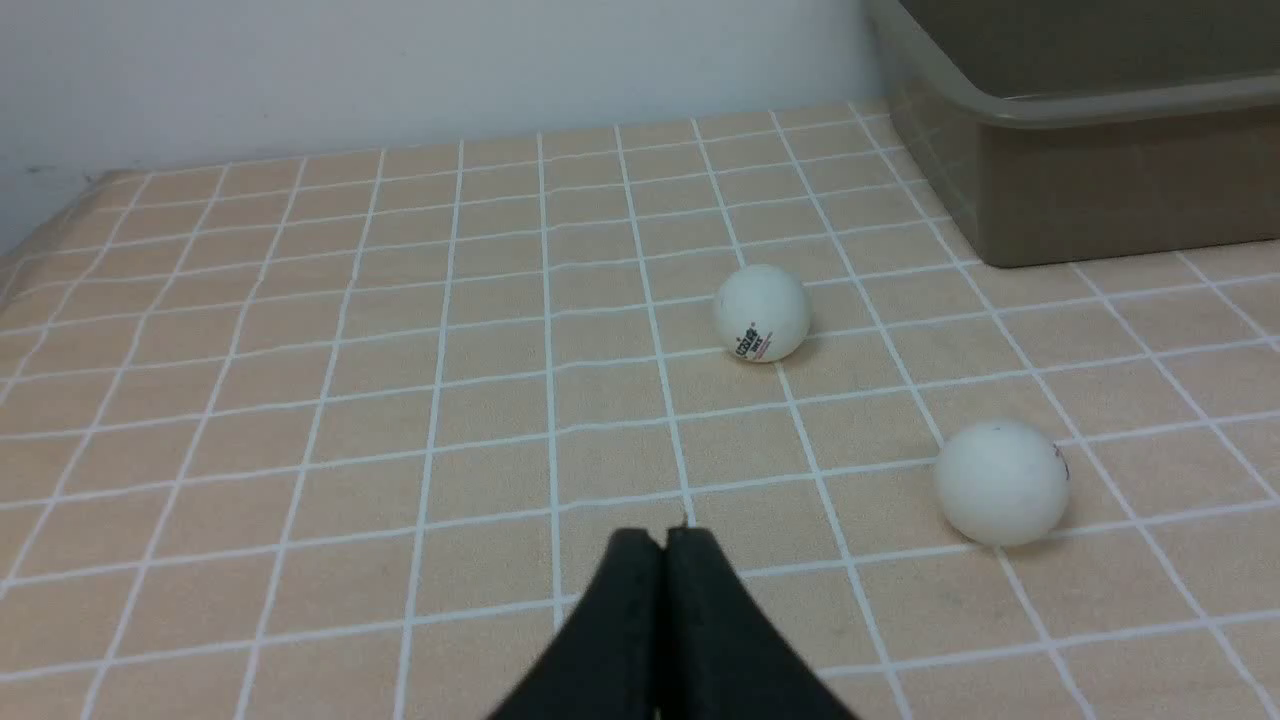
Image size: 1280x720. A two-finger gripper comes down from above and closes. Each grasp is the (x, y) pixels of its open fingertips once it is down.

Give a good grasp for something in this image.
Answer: [[698, 344], [828, 336]]

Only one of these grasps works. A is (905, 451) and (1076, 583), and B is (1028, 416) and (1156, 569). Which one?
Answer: A

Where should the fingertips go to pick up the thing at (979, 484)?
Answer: [[897, 480], [1096, 534]]

